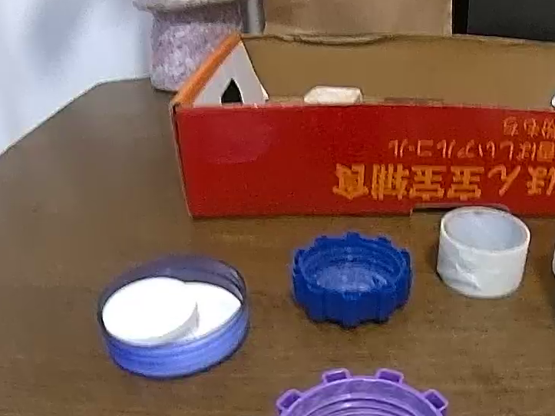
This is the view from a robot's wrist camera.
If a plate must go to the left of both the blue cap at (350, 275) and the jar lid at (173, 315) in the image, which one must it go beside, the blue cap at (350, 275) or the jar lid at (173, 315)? the jar lid
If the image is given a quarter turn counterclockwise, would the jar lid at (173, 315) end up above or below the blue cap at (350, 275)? below
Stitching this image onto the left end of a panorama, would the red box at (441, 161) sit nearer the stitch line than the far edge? yes
